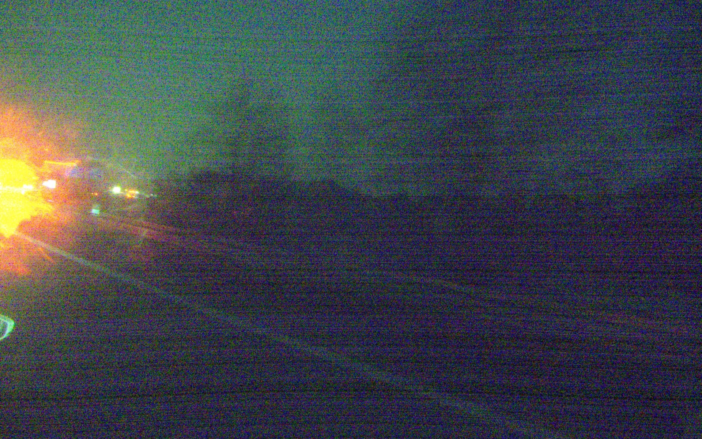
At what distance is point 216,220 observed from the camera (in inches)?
643

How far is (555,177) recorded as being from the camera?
10.7 m

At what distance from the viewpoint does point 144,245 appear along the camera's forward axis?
40.9ft

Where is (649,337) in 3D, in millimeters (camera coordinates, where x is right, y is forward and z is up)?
(4183, 5092, -1460)

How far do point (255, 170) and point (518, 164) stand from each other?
429 inches

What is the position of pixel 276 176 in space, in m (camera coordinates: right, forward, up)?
(-3.47, 16.46, 2.32)

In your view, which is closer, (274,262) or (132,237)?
(274,262)

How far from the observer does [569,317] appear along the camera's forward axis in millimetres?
6010

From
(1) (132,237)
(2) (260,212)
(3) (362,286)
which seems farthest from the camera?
(2) (260,212)

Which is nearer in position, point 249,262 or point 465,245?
point 249,262

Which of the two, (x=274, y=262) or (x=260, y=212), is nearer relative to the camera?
(x=274, y=262)

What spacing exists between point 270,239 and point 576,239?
1265 cm

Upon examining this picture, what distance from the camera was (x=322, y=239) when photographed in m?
15.6

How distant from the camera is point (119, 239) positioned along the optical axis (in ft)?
45.6

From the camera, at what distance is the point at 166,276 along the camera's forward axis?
8.77m

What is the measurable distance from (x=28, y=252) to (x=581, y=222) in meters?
15.5

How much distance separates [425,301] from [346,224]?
29.9ft

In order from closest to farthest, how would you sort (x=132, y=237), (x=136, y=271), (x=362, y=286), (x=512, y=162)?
(x=362, y=286), (x=136, y=271), (x=512, y=162), (x=132, y=237)

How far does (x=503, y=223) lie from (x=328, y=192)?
24.6 feet

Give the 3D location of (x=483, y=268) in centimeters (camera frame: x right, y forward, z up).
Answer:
(361, 995, -103)

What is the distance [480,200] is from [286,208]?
8.30 m

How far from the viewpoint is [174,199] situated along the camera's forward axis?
24.1m

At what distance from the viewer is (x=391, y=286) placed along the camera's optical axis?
7.50 m
